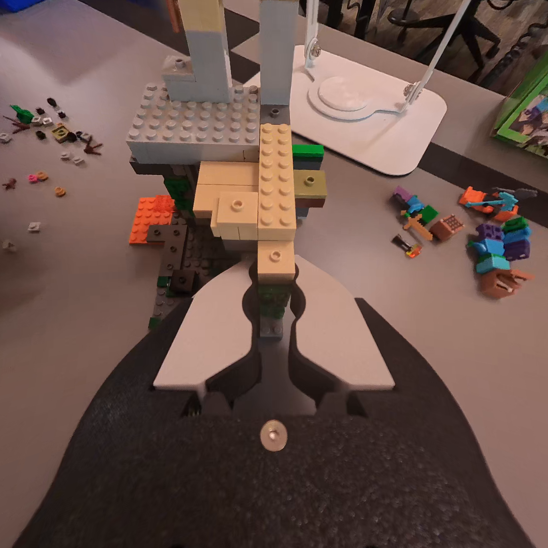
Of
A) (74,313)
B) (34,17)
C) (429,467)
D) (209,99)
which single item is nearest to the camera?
(429,467)

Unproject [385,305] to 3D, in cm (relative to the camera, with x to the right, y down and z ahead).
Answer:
(8.9, 2.5, 18.4)

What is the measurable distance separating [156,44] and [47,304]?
37.3 centimetres

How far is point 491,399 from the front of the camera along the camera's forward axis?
0.160m

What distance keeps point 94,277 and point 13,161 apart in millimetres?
170

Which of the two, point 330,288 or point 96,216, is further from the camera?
point 96,216

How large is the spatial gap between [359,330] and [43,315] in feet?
0.730

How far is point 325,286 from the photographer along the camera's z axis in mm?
101

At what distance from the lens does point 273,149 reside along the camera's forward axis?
11.3 cm

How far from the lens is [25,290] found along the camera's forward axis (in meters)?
0.179

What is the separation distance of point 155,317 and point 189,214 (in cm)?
8.1

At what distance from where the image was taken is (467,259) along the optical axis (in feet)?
0.667

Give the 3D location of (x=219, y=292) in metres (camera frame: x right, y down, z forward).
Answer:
(-0.023, 0.008, 0.097)

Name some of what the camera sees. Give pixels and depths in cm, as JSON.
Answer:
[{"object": "tan end brick", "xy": [275, 261], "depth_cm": 9.9}]

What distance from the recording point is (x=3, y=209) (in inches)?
8.15

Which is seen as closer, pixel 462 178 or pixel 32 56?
pixel 462 178

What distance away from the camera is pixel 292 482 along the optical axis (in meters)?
0.043

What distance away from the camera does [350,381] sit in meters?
0.064
